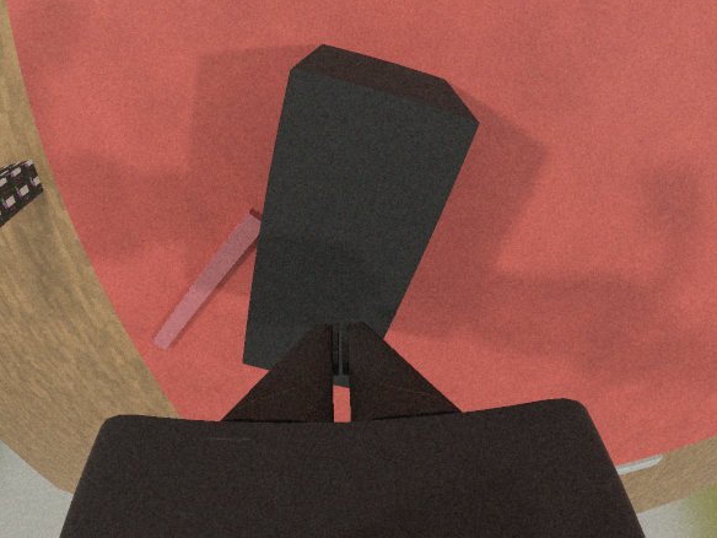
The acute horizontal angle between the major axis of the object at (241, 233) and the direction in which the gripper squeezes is 48°.
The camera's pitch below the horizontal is 52°.
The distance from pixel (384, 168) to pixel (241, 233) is 12.7 cm.
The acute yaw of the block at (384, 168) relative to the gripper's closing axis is 74°.
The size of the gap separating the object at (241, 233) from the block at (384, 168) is 0.7 cm.
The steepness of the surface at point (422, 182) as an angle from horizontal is 0°.
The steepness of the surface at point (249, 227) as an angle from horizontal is 0°.
